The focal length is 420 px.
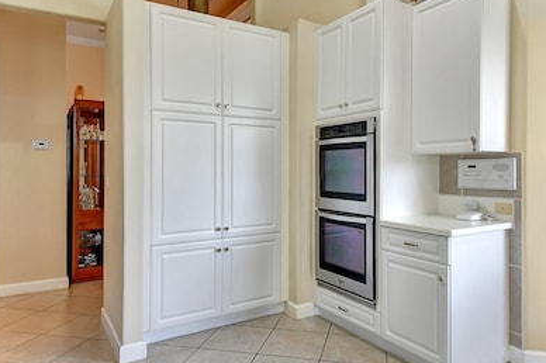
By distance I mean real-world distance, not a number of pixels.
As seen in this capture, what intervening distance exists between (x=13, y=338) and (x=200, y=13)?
8.81 ft

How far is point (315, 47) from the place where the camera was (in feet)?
10.7

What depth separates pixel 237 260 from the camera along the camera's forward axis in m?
3.18

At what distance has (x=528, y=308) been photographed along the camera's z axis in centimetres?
241

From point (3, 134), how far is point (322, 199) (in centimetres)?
302

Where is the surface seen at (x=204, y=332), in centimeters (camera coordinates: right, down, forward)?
(-48, 108, 309)

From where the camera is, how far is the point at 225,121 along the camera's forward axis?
308cm

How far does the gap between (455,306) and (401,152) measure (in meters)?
1.02

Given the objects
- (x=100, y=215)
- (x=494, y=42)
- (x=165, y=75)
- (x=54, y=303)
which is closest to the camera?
(x=494, y=42)

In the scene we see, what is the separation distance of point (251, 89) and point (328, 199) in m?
1.02

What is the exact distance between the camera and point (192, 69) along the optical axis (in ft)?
9.62

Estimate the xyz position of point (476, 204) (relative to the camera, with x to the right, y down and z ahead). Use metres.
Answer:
(1.35, 0.15, 2.67)

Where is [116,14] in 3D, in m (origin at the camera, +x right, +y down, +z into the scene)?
(-1.04, -1.12, 2.83)

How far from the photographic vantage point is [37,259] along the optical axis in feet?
13.7

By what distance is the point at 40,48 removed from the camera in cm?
411

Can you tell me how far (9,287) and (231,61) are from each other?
9.75 ft

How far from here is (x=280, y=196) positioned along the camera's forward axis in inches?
132

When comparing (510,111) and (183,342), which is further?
(183,342)

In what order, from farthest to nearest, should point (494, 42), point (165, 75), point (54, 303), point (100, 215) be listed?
point (100, 215) > point (54, 303) > point (165, 75) > point (494, 42)

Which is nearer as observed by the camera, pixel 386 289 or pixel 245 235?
pixel 386 289

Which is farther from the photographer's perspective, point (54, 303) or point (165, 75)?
point (54, 303)

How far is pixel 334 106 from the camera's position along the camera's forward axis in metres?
3.07

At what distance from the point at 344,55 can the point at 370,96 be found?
439mm
